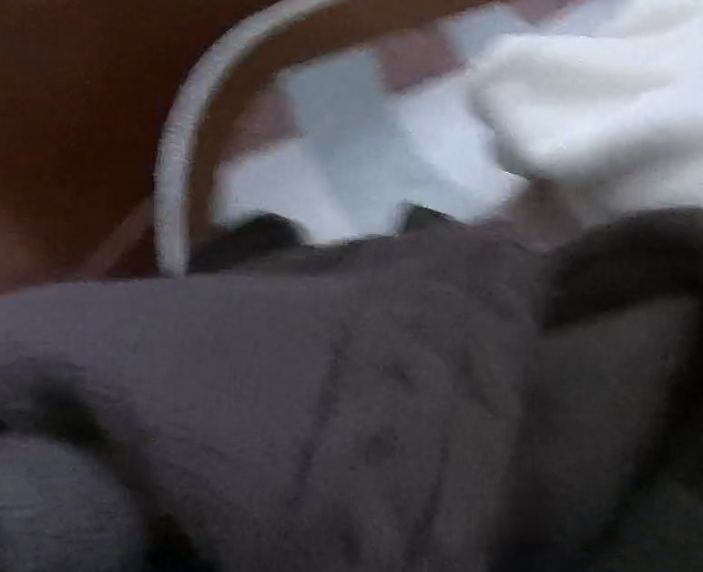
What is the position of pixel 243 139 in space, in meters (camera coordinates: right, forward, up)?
(-0.066, 0.414, 0.091)

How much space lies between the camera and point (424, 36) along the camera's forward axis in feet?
1.515

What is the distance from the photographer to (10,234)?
45.4 centimetres

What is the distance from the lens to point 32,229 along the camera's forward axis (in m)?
0.456

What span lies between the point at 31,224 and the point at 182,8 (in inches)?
7.26

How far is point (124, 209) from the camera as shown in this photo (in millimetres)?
466

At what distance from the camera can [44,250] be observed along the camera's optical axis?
0.465 metres

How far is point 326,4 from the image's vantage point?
42.2cm

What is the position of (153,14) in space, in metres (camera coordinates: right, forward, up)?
(-0.126, 0.405, 0.179)

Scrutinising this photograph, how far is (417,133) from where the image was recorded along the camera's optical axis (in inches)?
17.56

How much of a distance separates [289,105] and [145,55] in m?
0.101

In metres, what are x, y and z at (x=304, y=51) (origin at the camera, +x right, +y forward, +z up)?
(-0.030, 0.423, 0.152)

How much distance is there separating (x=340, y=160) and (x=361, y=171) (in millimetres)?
16

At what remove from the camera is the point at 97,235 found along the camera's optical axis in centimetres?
47.0

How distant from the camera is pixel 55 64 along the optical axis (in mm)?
406
